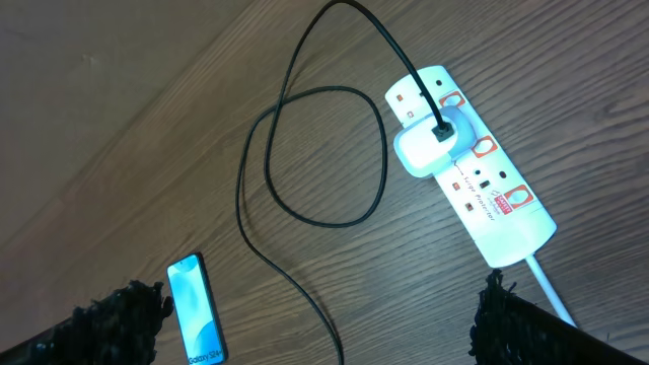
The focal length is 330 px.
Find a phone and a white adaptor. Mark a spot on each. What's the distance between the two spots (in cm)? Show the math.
Phone: pixel (201, 333), depth ≈ 47.5 cm
White adaptor: pixel (510, 224), depth ≈ 28.9 cm
Offset in the image plane ≈ 38.7 cm
Depth offset = 47.5 - 28.9 = 18.6 cm
Straight-line distance = sqrt(offset in the image plane^2 + depth offset^2) = sqrt(38.7^2 + 18.6^2) = 42.9 cm
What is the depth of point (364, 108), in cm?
39.1
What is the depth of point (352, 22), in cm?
40.7
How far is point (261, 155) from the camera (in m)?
0.458
